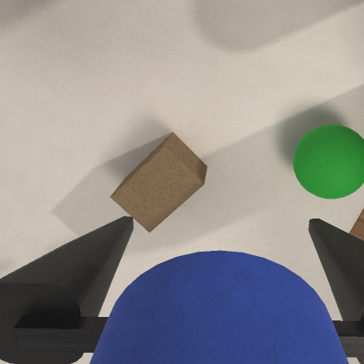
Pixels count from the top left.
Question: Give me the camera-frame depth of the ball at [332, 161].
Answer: Looks like 24.7cm.

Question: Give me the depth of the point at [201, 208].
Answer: Looks like 33.2cm.

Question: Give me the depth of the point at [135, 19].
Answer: Looks like 28.4cm.

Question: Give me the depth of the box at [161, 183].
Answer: Looks like 28.0cm.

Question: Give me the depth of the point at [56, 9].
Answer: Looks like 28.9cm.

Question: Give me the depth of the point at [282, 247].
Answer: Looks like 33.6cm.

